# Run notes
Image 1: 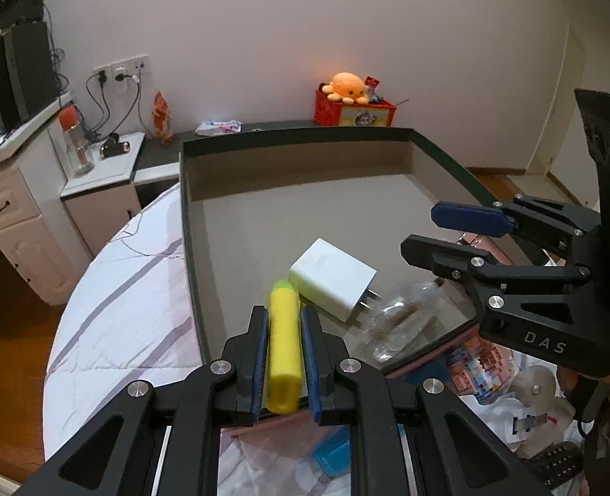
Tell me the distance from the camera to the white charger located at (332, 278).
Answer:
0.176 m
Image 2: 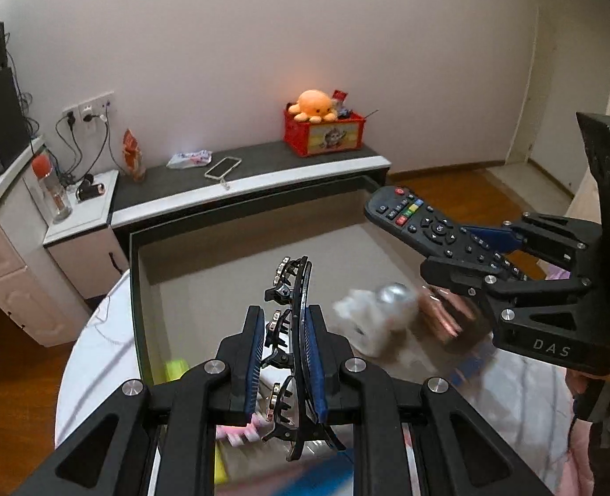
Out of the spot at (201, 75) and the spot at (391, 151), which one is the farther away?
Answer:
the spot at (391, 151)
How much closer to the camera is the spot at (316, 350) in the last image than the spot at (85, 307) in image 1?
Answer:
0.072 m
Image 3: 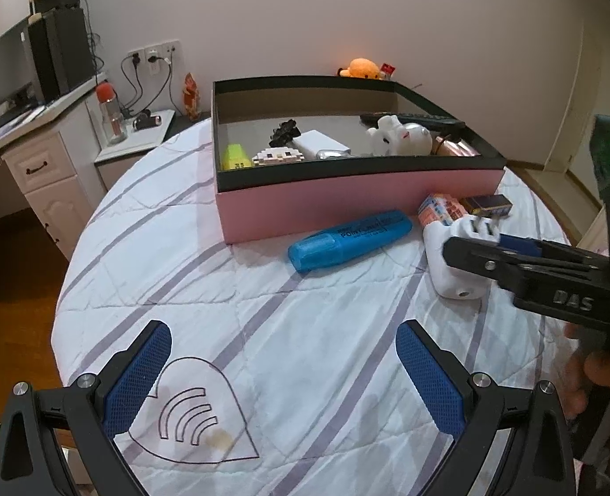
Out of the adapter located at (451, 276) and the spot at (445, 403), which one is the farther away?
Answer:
the adapter located at (451, 276)
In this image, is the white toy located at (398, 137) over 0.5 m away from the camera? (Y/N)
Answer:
N
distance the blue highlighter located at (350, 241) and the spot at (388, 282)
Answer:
0.039 m
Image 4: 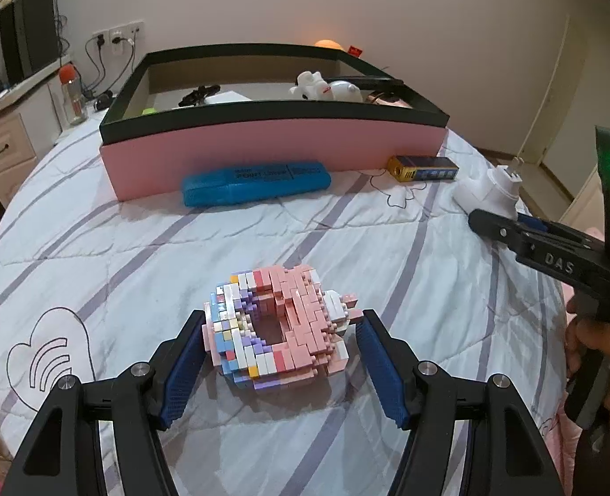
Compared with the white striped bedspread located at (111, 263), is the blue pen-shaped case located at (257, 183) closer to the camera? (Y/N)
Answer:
N
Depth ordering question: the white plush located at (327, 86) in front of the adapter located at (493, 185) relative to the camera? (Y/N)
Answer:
N
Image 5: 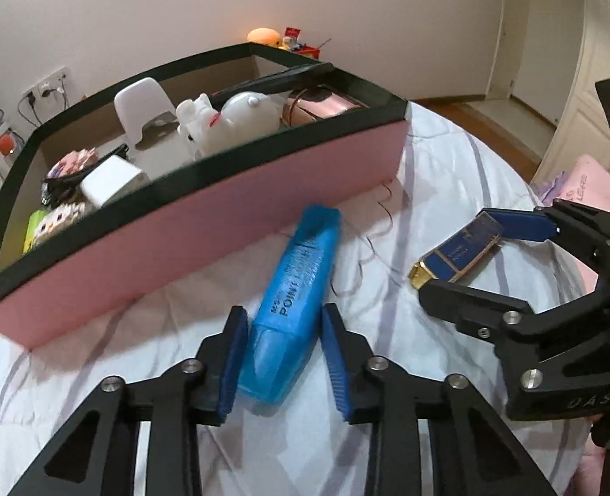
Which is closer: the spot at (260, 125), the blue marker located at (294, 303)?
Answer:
the blue marker located at (294, 303)
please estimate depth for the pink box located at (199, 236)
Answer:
0.121 m
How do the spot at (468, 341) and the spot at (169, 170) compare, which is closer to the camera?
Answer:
the spot at (468, 341)
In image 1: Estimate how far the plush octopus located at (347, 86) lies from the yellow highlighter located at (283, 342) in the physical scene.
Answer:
1.123 m
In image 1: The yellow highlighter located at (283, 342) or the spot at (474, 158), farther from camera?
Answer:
the spot at (474, 158)
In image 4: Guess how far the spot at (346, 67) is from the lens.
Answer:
0.326 m
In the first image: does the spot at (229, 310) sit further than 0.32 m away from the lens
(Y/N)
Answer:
N
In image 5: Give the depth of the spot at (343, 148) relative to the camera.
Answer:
0.134 m
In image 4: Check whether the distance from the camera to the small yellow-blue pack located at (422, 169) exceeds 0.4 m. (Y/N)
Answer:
N
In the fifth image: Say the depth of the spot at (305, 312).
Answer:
0.110 m
